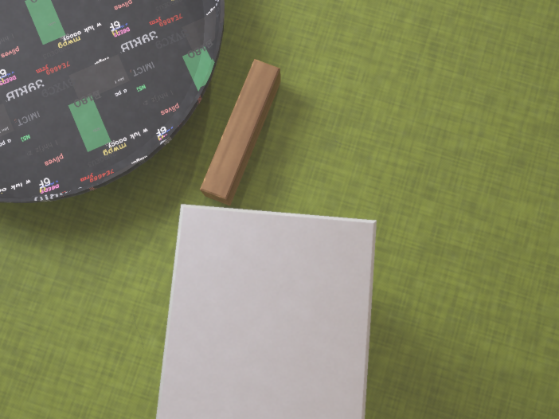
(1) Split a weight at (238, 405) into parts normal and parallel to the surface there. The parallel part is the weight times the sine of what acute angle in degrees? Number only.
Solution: 0
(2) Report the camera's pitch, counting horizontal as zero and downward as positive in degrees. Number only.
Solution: 80
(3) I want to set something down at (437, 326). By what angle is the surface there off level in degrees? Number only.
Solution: 0
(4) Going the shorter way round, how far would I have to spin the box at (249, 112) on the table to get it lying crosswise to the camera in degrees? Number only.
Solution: 69
